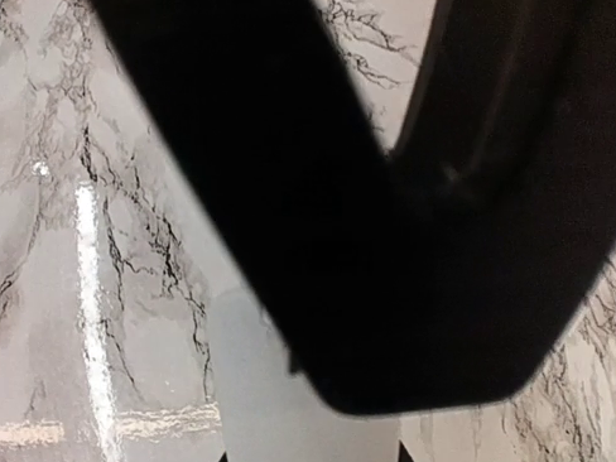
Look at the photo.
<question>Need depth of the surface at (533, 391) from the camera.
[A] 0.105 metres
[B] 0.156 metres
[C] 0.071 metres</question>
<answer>[B] 0.156 metres</answer>
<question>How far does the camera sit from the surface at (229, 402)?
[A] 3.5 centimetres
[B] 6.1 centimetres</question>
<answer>[B] 6.1 centimetres</answer>
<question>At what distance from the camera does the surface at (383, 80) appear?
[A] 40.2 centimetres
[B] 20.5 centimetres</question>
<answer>[B] 20.5 centimetres</answer>
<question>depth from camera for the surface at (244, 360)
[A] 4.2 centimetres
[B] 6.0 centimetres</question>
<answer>[B] 6.0 centimetres</answer>
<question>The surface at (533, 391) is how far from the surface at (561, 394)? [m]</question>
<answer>0.015 metres</answer>
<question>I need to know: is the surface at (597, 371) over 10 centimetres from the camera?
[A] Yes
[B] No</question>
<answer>[A] Yes</answer>
